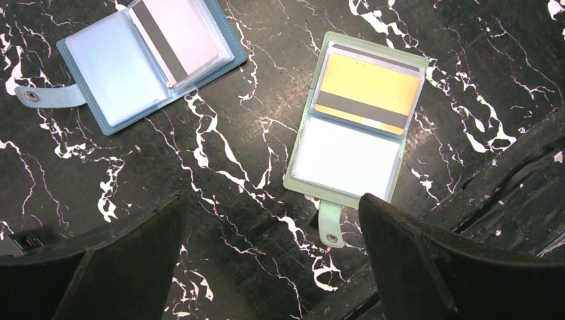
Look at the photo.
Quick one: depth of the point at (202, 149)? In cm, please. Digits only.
28.3
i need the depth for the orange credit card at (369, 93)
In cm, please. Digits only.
26.6
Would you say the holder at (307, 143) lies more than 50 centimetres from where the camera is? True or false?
False.
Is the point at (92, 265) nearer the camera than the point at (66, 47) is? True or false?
True.
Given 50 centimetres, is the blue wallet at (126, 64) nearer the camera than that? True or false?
True.
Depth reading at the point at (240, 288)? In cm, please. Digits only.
28.2
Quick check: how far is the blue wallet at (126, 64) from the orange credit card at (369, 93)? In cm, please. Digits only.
23.3
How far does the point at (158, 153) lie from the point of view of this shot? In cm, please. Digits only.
28.3
